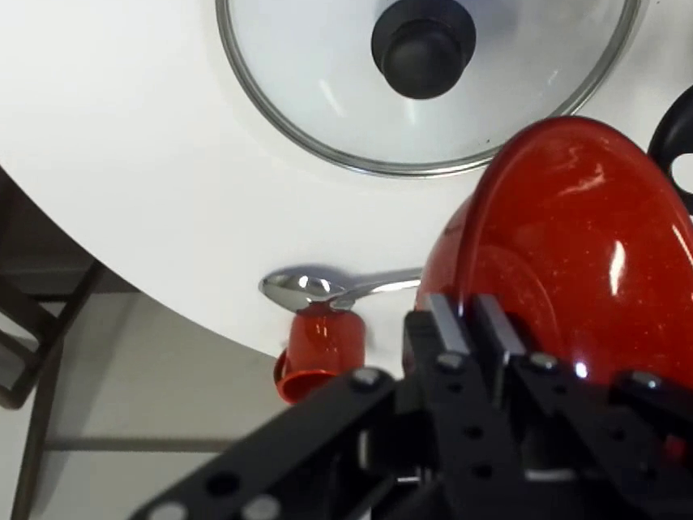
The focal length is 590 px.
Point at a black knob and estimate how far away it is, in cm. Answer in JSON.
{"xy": [423, 36], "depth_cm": 31.7}
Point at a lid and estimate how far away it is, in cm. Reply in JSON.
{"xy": [398, 69], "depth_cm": 33.1}
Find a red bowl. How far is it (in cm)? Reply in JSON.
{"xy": [571, 239], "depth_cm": 24.4}
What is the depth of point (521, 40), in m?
0.373
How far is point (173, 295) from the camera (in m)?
0.624
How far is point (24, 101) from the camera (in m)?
0.432
